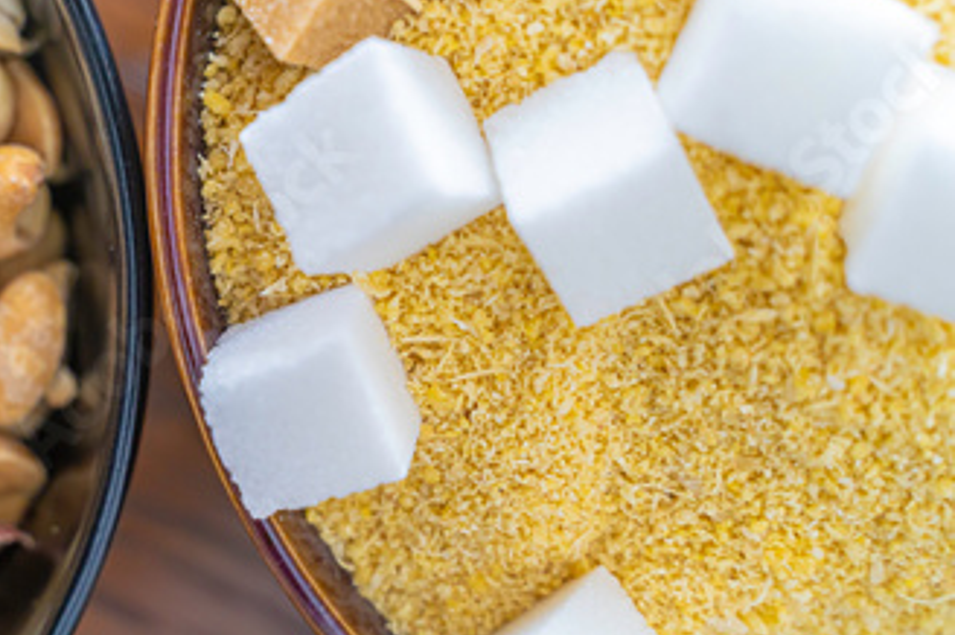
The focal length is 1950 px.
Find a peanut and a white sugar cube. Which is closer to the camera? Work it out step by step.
Peanut: pixel (18, 348), depth ≈ 18.6 cm
White sugar cube: pixel (793, 65), depth ≈ 15.8 cm
Compare the depths: 15.8 < 18.6
Closer to the camera: white sugar cube
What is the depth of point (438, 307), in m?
0.170
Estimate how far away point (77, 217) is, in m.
0.193
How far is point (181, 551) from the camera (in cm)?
20.5
